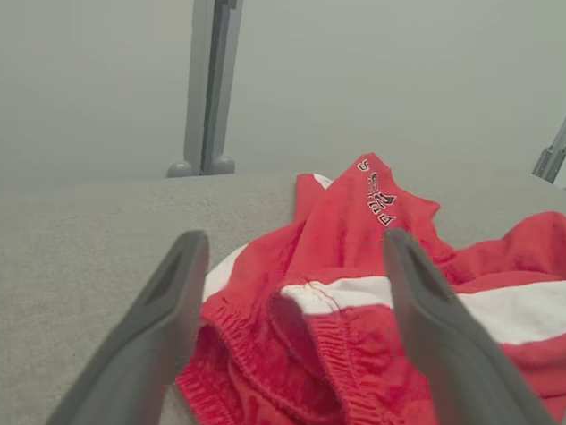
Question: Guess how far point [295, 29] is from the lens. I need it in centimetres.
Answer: About 69.2 centimetres from the camera.

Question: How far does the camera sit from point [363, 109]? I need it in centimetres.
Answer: Approximately 84.5 centimetres.

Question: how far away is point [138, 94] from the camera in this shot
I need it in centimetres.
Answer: Estimated at 62.8 centimetres.

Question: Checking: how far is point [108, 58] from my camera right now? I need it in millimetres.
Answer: It's roughly 584 millimetres from the lens.

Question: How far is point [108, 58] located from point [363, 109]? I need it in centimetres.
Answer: approx 46.5 centimetres

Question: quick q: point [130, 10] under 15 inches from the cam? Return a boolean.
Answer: False

